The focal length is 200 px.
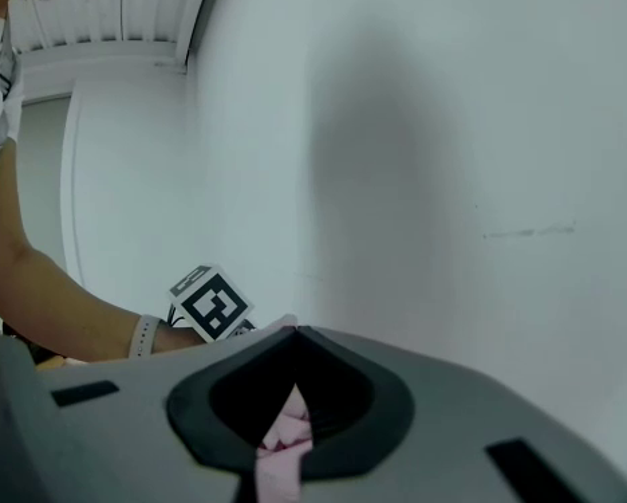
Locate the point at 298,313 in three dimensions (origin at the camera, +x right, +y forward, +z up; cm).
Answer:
(-4.0, 53.9, -16.7)

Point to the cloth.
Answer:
[284,456]

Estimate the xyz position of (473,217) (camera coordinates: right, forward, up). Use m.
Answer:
(0.184, 0.200, 0.034)

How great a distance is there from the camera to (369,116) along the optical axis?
0.272 m

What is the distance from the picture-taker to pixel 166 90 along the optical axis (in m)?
1.075

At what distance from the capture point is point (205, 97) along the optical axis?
937 millimetres

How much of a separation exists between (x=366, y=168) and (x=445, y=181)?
4.87 inches

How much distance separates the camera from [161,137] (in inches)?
42.91

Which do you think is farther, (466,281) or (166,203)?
(166,203)

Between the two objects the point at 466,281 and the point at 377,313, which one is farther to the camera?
the point at 377,313

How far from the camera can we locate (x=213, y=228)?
1.070 metres

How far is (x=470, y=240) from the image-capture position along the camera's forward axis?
20.8cm

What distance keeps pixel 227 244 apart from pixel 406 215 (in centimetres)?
83.9

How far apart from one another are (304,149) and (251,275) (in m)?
0.507

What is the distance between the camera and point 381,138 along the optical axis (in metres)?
0.269

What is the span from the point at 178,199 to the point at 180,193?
41 millimetres

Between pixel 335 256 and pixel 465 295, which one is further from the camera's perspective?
pixel 335 256

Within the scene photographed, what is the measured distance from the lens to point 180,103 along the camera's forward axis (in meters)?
1.155
